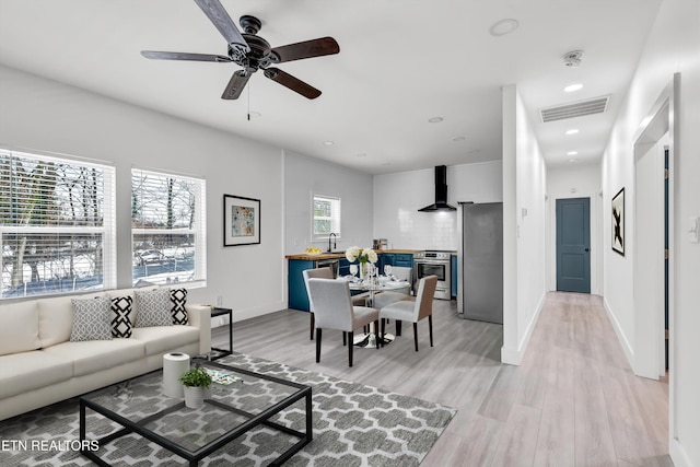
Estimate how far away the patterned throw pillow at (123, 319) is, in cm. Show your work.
Edges: (122, 296), (122, 338)
Real size: about 37.8 cm
Size in pixels = 338 - 296 = 42 px
Focal length: about 360 px
Depth = focal length * real size / size in pixels = 360 * 37.8 / 42 = 324.0 cm
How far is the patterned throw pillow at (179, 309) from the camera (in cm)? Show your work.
Edges: (178, 288), (179, 325)
Real size: about 37.5 cm
Size in pixels = sqrt((179 - 178)^2 + (325 - 288)^2) = 37 px
Depth = focal length * real size / size in pixels = 360 * 37.5 / 37 = 364.9 cm
